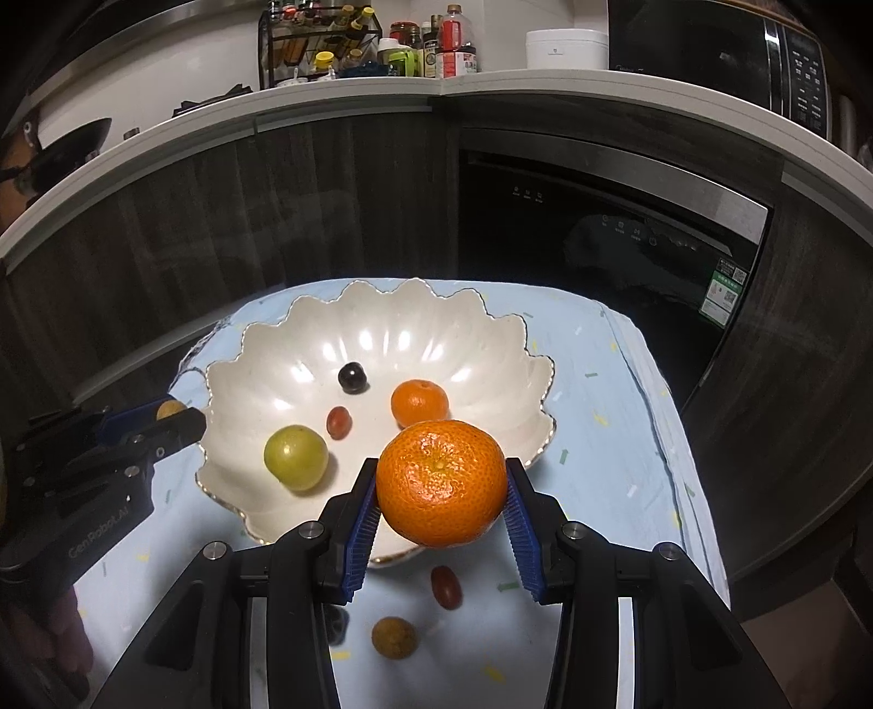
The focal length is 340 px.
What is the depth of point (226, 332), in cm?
38.8
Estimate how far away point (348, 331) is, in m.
0.338
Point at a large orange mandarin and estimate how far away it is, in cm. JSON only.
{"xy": [441, 483], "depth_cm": 9.1}
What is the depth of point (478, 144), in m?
0.537
